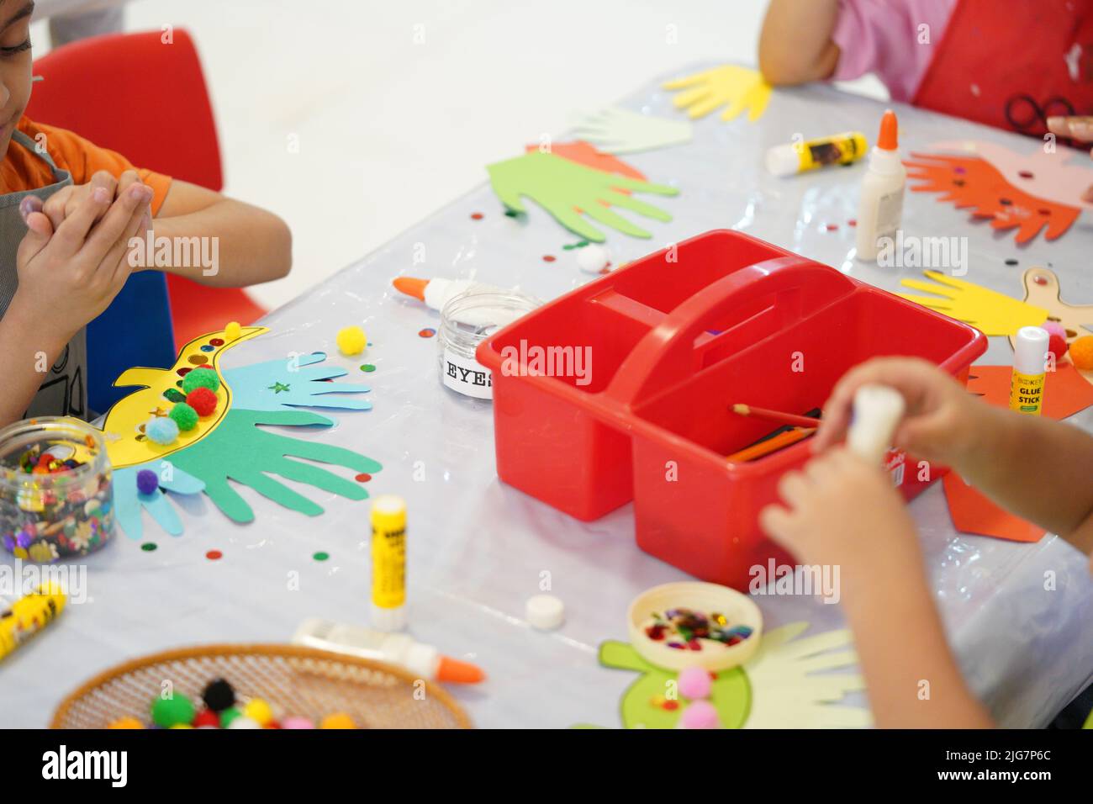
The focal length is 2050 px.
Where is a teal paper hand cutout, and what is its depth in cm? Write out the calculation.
Position in the image: (269, 457)
Edges: (173, 457), (381, 468)
Apparent size = sqrt((381 - 173)**2 + (468 - 457)**2) = 208 px
True size ~ 12.4 cm
Distance = focal length * true size / apparent size = 2050 * 12.4 / 208 = 122.2 cm
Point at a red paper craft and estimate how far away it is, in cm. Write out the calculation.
Position in the image: (990, 195)
Edges: (904, 162), (1068, 228)
Apparent size = sqrt((1068 - 904)**2 + (228 - 162)**2) = 177 px
True size ~ 13.4 cm
Distance = focal length * true size / apparent size = 2050 * 13.4 / 177 = 155.2 cm
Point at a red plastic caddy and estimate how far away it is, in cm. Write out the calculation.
Position in the image: (691, 388)
Edges: (498, 446), (971, 327)
Apparent size = sqrt((971 - 498)**2 + (446 - 327)**2) = 488 px
True size ~ 28.3 cm
Distance = focal length * true size / apparent size = 2050 * 28.3 / 488 = 118.9 cm
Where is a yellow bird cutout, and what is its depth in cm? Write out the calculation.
Position in the image: (157, 399)
Edges: (108, 454), (265, 327)
Apparent size = sqrt((265 - 108)**2 + (454 - 327)**2) = 202 px
True size ~ 12.5 cm
Distance = focal length * true size / apparent size = 2050 * 12.5 / 202 = 126.9 cm
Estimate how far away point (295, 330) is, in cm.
136.3
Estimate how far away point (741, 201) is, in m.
1.54
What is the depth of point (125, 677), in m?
1.05
